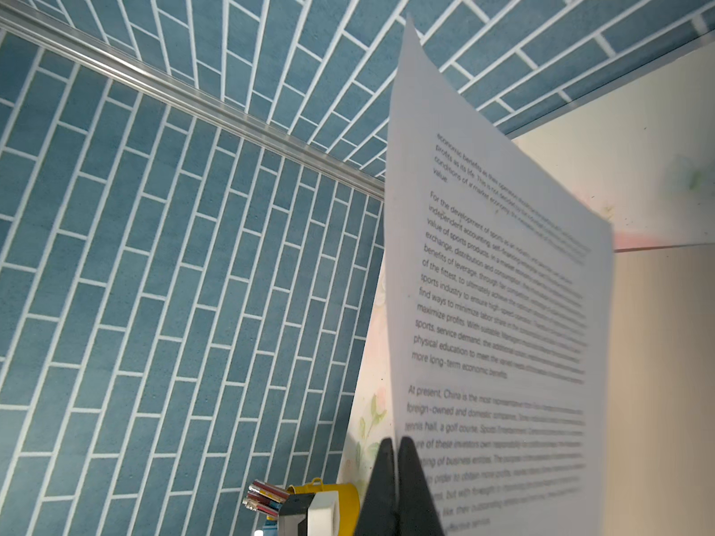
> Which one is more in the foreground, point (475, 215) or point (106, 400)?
point (475, 215)
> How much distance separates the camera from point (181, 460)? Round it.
58 centimeters
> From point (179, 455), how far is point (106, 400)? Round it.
15 centimeters
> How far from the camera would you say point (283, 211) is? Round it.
67 centimeters
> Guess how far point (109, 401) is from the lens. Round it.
54 centimeters
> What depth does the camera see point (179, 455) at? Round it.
58 centimeters
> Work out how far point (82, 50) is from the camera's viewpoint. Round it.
54 centimeters
